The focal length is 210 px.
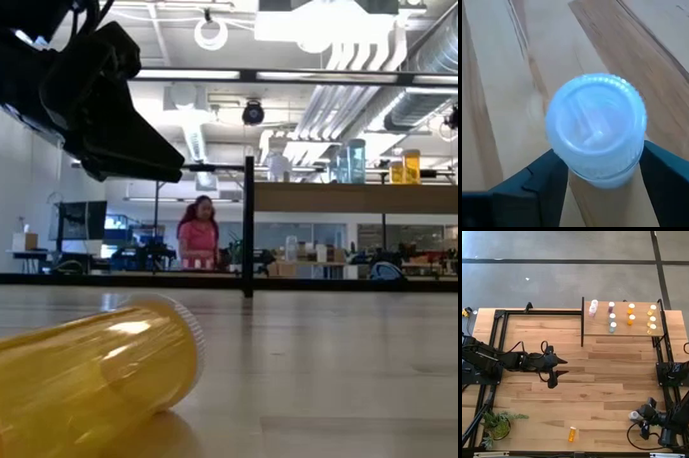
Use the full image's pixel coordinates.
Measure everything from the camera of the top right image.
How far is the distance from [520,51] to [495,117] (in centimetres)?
5.7

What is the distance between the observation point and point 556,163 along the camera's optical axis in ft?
0.258

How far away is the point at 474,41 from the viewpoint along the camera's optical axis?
0.181m

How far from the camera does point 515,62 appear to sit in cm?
16.1

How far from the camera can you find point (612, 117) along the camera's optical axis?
0.232 ft

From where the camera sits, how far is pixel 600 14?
163mm

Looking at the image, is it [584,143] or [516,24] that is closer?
[584,143]

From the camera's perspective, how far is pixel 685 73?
0.127 m

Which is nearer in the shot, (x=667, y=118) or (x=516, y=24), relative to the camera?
(x=667, y=118)

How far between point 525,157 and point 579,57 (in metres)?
0.079

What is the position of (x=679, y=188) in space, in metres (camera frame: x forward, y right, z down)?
(0.068, 0.036, 0.026)

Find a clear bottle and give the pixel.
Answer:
(595, 129)

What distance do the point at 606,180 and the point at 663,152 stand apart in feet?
0.090

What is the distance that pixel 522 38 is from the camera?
0.171 meters

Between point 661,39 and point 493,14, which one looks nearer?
point 661,39

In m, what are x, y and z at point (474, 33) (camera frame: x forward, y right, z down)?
(0.186, -0.089, -0.071)

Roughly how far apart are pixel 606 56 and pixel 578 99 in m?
0.083

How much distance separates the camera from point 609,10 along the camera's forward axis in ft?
0.536
